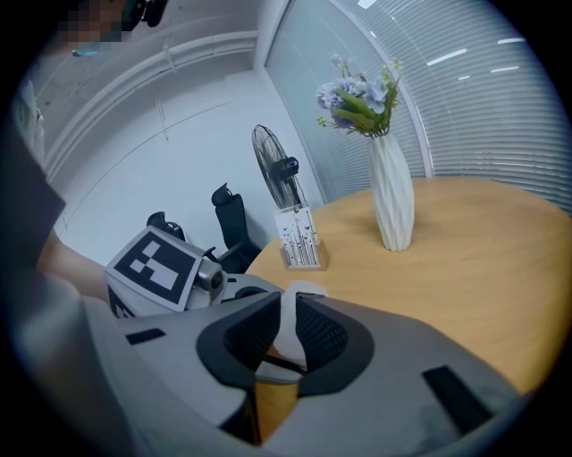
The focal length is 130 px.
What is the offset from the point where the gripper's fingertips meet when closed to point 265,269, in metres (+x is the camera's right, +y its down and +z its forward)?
(-0.052, 0.071, 0.260)

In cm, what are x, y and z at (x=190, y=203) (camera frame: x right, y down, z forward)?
(-109.6, -25.4, 134.3)

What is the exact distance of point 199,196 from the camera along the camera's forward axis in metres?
1.361

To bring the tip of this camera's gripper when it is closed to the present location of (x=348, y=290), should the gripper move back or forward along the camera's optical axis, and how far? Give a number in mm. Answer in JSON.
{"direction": "forward", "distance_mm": 94}

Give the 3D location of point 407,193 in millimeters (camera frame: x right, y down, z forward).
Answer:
(188, -50, 166)

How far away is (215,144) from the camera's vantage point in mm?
1304

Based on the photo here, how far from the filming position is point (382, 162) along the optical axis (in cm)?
16.9

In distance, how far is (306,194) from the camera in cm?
151.6

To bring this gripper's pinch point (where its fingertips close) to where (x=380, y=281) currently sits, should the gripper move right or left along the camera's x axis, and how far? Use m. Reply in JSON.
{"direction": "right", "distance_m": 0.160}

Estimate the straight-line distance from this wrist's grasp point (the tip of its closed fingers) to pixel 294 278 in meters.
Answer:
0.191

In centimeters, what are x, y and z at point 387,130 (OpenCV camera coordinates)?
(15.7, -14.8, 15.5)

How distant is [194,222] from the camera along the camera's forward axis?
1388mm

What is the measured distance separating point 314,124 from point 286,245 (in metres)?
1.262

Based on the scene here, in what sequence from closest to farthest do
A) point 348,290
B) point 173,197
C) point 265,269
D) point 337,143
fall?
1. point 348,290
2. point 265,269
3. point 337,143
4. point 173,197

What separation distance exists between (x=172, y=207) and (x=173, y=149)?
2.266 ft

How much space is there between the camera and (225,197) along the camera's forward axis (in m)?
1.231

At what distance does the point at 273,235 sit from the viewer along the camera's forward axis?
5.413ft

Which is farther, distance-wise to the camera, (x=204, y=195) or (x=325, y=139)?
(x=204, y=195)

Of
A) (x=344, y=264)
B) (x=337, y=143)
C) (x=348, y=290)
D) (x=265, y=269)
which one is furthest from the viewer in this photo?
(x=337, y=143)

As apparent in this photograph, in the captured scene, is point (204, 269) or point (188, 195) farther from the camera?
point (188, 195)

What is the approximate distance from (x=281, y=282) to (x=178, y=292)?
23.7 cm

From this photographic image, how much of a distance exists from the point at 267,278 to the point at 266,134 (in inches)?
32.99

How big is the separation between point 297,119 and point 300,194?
0.852 metres

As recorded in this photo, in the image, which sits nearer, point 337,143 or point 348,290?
point 348,290

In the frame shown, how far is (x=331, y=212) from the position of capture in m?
0.572

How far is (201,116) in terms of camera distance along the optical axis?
119.2cm

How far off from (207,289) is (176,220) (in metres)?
1.726
